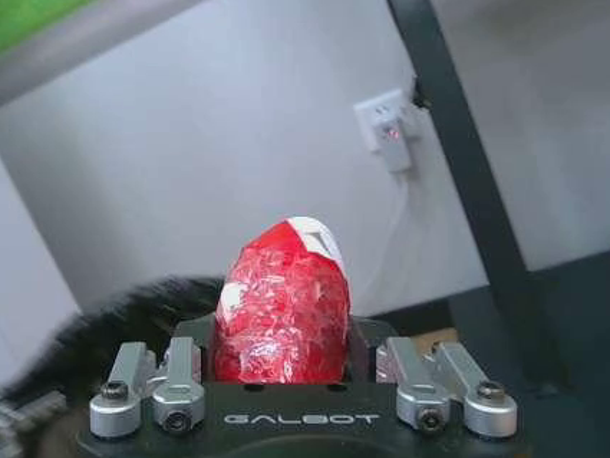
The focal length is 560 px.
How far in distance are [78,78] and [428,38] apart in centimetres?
66.6

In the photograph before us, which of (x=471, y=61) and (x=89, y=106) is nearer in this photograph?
(x=471, y=61)

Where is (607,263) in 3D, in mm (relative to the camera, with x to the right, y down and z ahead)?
(453, 51, 888)

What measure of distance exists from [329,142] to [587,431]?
22.04 inches

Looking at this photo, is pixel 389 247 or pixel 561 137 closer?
pixel 561 137

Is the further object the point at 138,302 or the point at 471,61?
the point at 471,61

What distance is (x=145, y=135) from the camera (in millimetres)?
1016

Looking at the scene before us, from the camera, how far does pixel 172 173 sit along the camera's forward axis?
1.03 m

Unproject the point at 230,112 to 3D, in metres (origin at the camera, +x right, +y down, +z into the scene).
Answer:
(-0.132, -0.205, 0.975)

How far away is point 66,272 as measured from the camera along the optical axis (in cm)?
115.2

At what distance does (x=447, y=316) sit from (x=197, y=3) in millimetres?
697

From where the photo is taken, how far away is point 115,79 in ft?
3.23

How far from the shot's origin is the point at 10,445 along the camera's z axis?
0.922 ft

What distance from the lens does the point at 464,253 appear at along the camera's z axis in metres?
1.00

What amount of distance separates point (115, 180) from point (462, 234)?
64.5cm

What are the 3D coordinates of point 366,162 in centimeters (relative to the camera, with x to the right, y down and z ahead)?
(10.3, -11.3, 97.0)

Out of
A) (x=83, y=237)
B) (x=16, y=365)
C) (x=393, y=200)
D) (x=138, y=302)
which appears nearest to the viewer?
(x=138, y=302)

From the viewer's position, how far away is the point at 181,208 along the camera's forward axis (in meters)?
1.06

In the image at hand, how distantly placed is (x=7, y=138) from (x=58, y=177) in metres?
0.13

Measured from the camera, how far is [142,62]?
3.168ft

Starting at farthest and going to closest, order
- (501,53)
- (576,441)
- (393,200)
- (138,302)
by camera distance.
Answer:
(393,200) → (501,53) → (576,441) → (138,302)

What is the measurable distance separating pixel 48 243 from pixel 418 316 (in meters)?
0.75

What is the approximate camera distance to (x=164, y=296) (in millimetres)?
322
